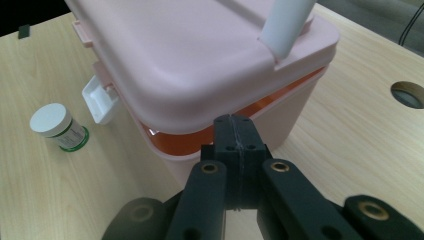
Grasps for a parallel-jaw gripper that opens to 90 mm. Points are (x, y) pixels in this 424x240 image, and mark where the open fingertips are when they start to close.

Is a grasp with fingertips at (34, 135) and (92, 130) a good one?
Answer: Yes

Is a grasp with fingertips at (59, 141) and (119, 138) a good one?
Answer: No

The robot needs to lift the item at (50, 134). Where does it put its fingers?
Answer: [[42, 149], [84, 113]]

